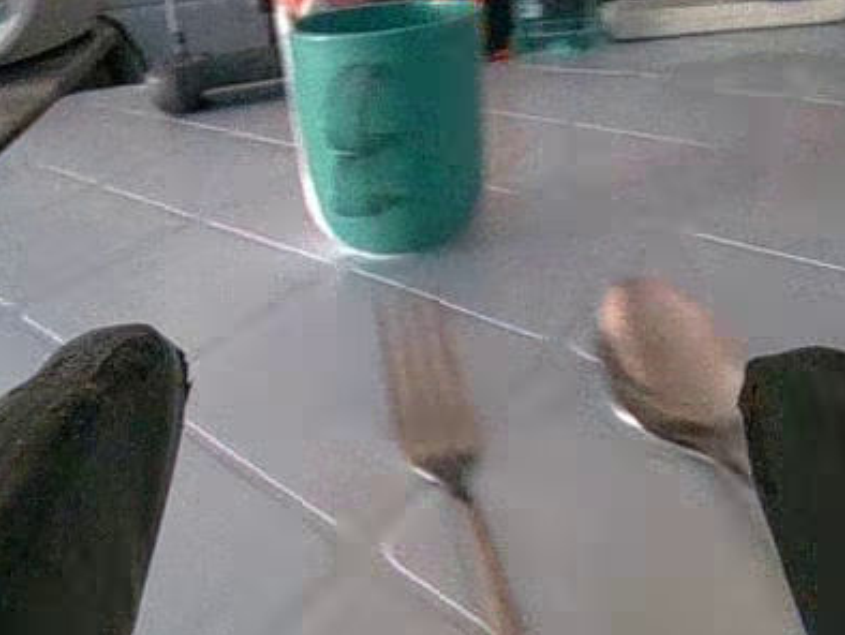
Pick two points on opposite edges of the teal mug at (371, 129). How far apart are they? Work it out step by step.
True span ≈ 6.9 cm
Edge pixels: (301, 133), (481, 123)
Span in the image = √((481 - 301)² + (133 - 123)²) = 180 px
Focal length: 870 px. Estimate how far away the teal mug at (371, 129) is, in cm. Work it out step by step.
Depth = focal length × true span / span in the image = 870 × 6.9 / 180 = 33.4 cm
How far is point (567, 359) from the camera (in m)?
0.273
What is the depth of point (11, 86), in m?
0.756
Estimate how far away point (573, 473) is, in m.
0.225
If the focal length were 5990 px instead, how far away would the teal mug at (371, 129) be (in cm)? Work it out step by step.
Depth = focal length × true span / span in the image = 5990 × 6.9 / 180 = 229.6 cm
